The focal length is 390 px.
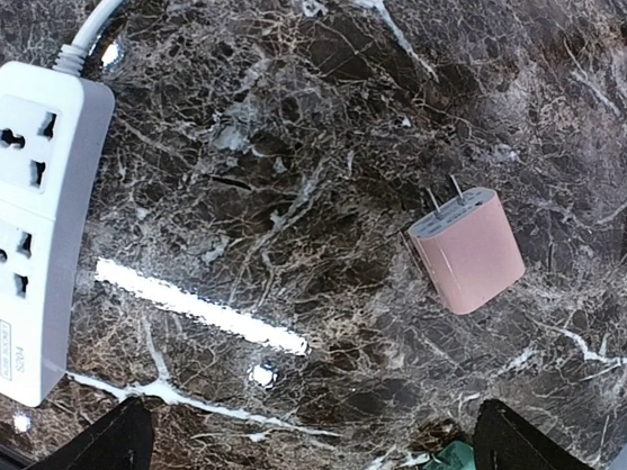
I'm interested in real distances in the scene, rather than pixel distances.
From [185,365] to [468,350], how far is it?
0.15 meters

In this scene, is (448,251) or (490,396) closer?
(448,251)

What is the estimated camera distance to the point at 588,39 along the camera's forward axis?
16.5 cm

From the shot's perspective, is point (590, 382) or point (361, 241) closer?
point (361, 241)

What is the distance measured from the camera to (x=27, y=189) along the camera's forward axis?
0.12 meters

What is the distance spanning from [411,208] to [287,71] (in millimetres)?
83

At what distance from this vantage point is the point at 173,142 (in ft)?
0.51

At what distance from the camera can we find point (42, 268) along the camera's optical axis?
131mm

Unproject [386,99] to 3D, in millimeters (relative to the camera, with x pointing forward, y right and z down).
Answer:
(162, 33, -60)

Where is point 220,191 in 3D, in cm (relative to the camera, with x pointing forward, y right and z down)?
(16.3, -4.0, -1.9)

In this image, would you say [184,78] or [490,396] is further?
[490,396]

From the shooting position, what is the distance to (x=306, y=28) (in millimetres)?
151

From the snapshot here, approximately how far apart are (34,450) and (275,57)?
0.918 feet

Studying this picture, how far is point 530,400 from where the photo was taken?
0.703 feet

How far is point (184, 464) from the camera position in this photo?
19.4cm

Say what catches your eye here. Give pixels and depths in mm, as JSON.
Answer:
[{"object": "white plastic power strip", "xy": [33, 231], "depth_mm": 127}]

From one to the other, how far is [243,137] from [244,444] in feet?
0.54

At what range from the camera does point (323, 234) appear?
6.79 inches
